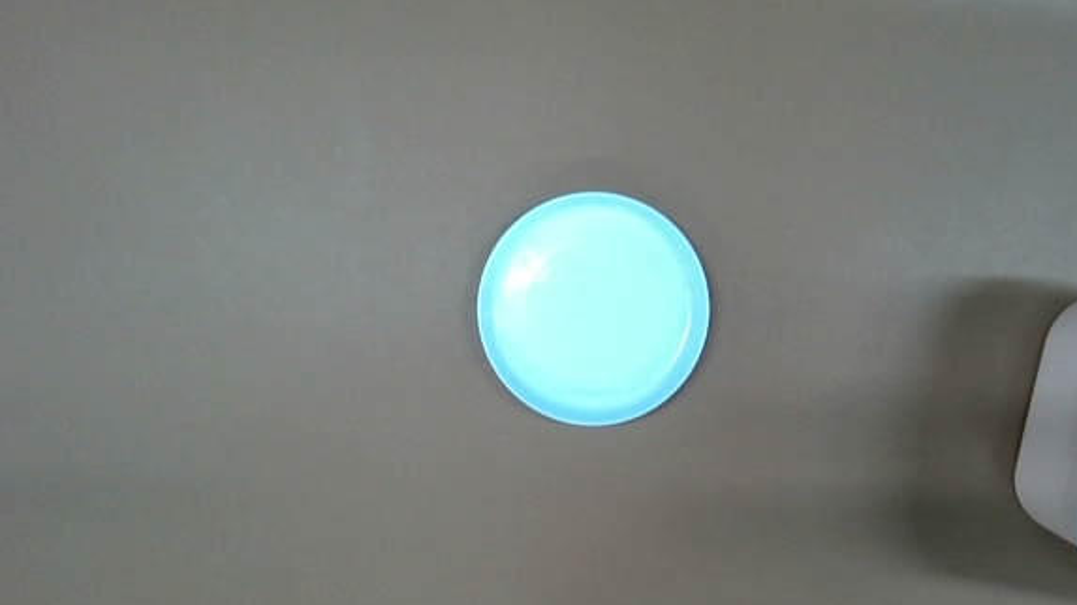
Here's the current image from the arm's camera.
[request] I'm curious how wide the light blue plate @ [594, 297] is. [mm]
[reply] 185 mm.
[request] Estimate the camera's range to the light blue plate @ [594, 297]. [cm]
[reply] 59.5 cm.
